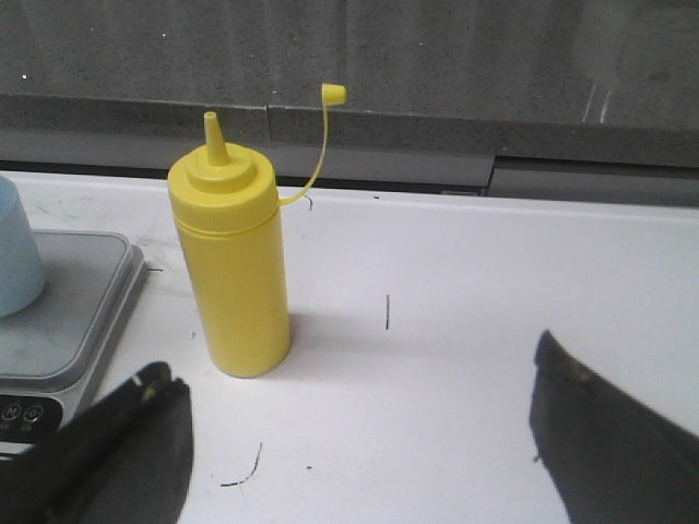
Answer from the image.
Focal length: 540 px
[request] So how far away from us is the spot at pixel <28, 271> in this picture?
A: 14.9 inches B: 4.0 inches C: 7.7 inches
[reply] A
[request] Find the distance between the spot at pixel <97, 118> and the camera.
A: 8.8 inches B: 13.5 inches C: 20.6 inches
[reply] C
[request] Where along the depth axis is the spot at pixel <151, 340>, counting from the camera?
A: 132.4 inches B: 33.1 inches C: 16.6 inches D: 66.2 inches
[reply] C
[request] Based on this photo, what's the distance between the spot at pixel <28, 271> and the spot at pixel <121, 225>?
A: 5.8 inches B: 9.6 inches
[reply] A
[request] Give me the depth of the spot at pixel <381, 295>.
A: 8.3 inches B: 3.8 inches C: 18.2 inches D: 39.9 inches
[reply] C
